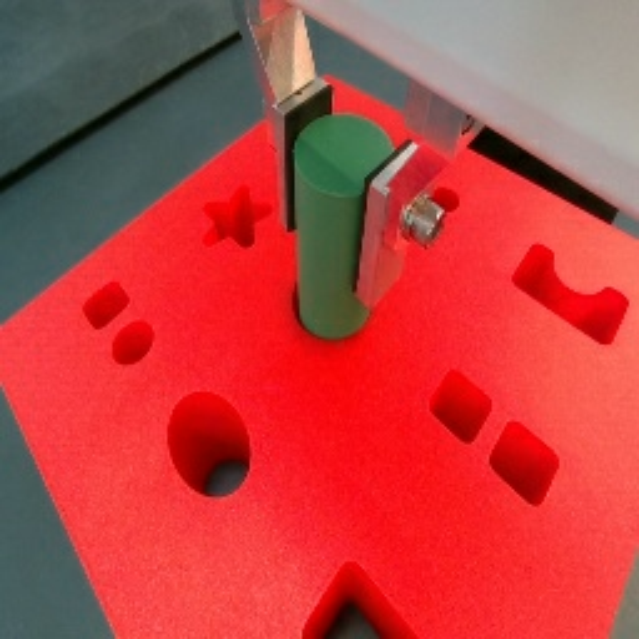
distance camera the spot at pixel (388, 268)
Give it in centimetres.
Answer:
Roughly 12.7 cm.
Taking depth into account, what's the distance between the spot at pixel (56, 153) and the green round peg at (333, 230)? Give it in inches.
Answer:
That's roughly 12.8 in.
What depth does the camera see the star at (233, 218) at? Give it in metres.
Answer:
0.214 m, roughly.
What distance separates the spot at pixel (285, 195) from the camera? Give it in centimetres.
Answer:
Looks like 13.7 cm.
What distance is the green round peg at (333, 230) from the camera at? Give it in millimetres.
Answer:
I'd estimate 123 mm.
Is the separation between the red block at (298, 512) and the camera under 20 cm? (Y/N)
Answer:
Y.
